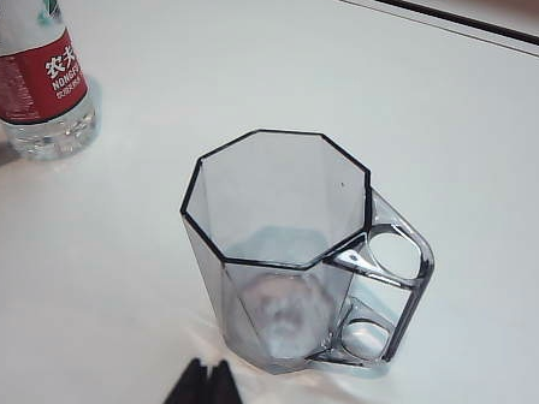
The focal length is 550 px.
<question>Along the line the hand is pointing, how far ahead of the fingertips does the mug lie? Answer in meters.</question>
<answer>approx. 0.169 meters</answer>
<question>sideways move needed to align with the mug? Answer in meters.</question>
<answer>0.018 meters right</answer>
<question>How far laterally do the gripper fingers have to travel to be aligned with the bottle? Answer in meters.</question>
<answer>0.142 meters left</answer>
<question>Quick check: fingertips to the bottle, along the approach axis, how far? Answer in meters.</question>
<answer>approx. 0.260 meters</answer>
